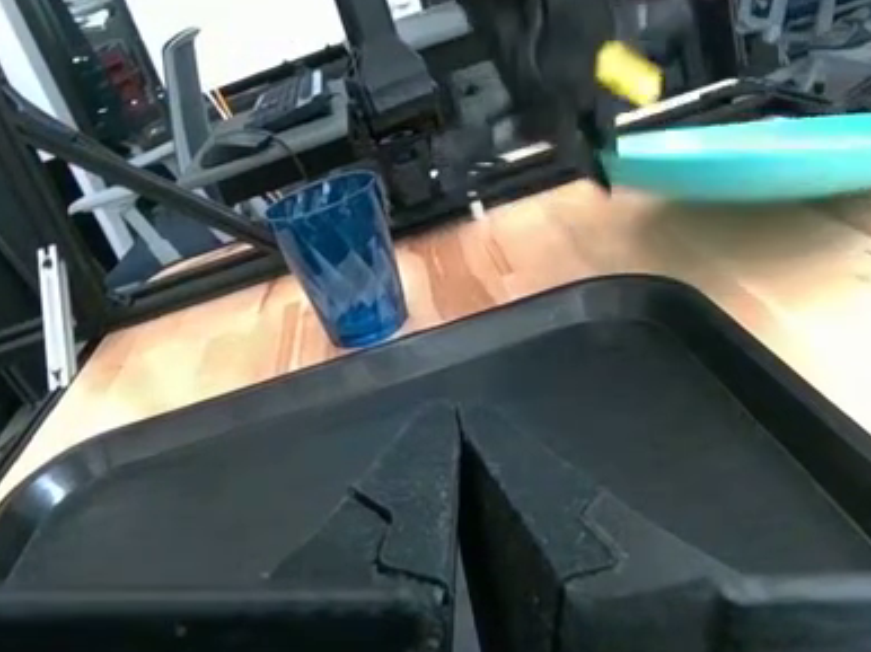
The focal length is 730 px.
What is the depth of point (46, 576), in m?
0.407
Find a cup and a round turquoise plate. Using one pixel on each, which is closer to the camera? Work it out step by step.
Cup: at (328, 219), depth ≈ 47.5 cm
Round turquoise plate: at (815, 156), depth ≈ 41.2 cm
Comparison: 41.2 < 47.5
Answer: round turquoise plate
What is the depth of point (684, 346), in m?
0.415
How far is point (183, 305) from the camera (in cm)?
76.4
